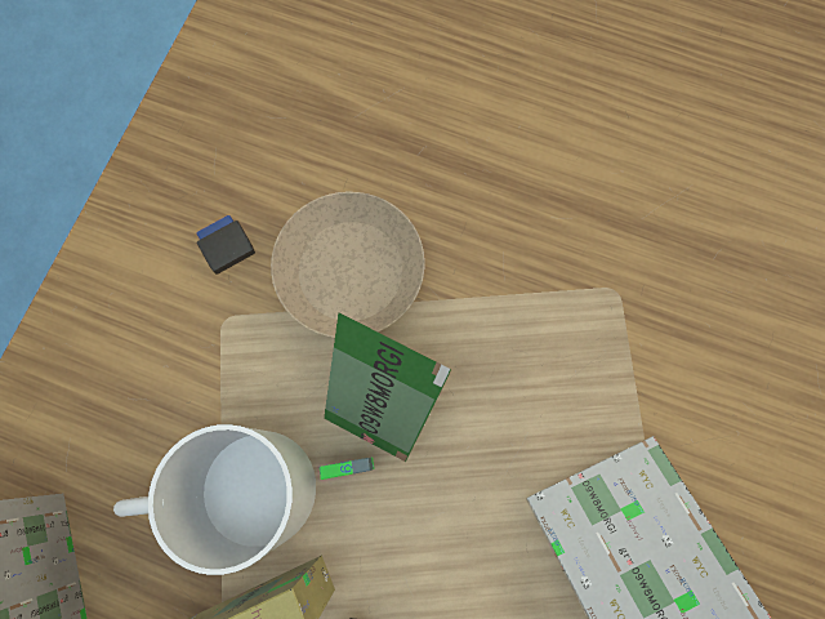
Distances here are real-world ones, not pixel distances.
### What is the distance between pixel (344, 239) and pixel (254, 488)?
20.7 cm

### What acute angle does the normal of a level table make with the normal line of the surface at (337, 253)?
0 degrees

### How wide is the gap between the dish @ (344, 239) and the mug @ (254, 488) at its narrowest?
8.0 cm

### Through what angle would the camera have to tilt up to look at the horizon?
76 degrees

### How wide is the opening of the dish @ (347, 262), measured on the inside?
11.8 cm

